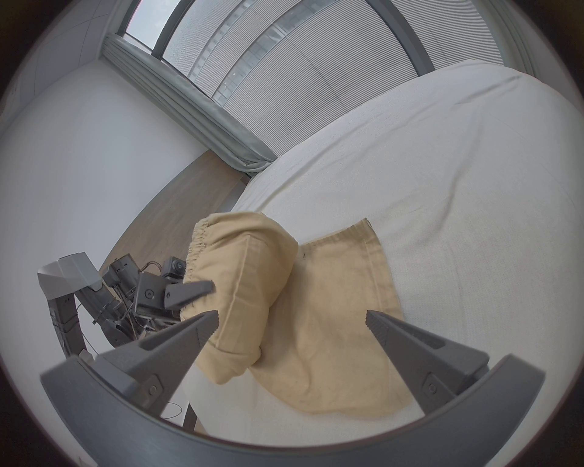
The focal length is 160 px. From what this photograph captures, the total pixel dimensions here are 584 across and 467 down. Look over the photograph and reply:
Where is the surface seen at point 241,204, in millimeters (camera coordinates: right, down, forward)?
(-327, -196, 997)

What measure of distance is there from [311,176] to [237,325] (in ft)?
1.57

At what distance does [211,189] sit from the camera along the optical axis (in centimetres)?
110.9

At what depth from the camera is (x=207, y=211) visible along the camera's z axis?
3.413ft

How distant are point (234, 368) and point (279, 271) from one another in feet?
0.41

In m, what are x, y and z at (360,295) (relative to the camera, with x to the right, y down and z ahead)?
(0.088, 0.077, 0.181)

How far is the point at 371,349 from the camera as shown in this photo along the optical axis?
13.3cm

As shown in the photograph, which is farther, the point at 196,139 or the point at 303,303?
the point at 196,139

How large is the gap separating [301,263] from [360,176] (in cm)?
23.2

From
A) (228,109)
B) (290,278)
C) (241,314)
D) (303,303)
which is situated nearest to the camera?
(241,314)

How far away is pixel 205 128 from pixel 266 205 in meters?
1.02

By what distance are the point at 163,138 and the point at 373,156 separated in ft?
4.89

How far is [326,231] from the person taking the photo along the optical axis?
296mm

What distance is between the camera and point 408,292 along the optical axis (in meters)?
0.14

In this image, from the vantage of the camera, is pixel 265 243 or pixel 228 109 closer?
pixel 265 243

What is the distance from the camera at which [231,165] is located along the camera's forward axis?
1.22m

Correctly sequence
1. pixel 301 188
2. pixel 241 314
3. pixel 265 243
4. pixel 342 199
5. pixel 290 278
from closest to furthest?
pixel 241 314
pixel 265 243
pixel 290 278
pixel 342 199
pixel 301 188

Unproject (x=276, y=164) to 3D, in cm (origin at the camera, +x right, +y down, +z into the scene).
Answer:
(-10.6, -50.8, 108.5)

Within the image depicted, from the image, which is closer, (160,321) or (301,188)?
(160,321)

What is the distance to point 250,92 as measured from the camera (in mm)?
925

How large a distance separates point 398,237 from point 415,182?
0.11 meters

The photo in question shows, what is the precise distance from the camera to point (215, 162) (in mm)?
1180

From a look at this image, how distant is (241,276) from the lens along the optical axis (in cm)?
14.9
